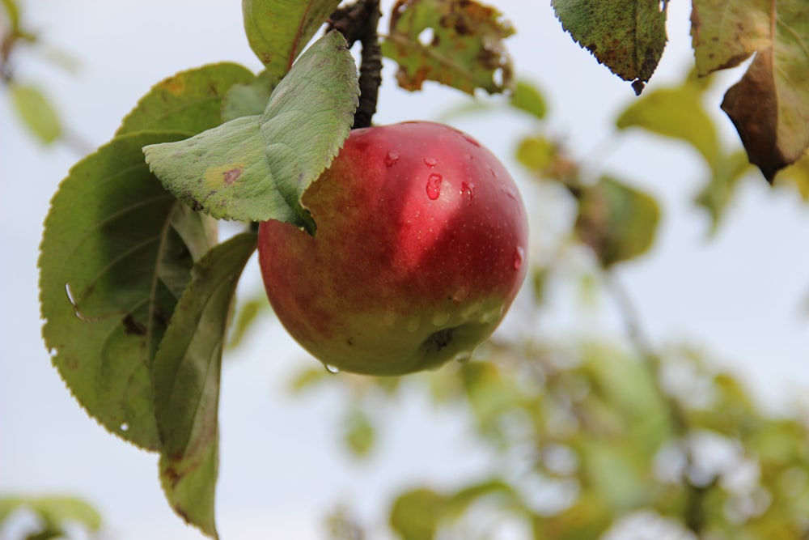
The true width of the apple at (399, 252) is 6.8 centimetres.
